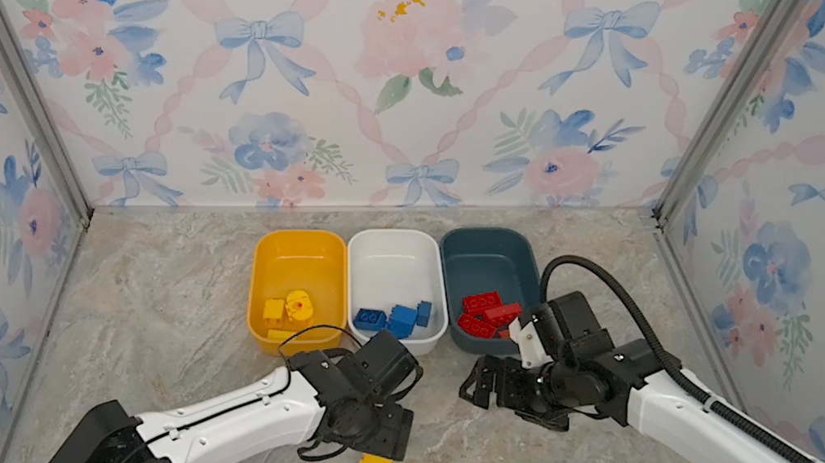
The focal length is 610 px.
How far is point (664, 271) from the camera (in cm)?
115.1
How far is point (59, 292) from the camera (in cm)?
116.4
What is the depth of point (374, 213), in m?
1.235
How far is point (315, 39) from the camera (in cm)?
98.6
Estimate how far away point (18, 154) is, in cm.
104.3
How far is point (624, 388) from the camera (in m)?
0.584
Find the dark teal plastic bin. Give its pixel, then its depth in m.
(501, 262), 1.134 m
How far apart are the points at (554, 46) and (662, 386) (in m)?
0.645
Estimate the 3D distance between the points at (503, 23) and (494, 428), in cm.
63.8
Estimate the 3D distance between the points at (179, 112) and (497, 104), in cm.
56.8
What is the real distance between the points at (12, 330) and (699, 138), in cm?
125.4
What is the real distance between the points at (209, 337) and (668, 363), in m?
0.706
